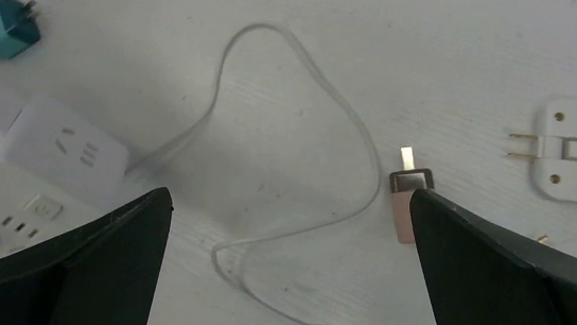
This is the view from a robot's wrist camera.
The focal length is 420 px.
L/R of the plug near (7, 30) w.r.t. gripper - Left.
L/R of the narrow white socket adapter near (576, 157) w.r.t. gripper - Right.
fingers to the narrow white socket adapter near (576, 157) forward along the gripper's axis - 3 inches.
approach-axis distance from fingertips to the plug near (7, 30) - 9 inches.
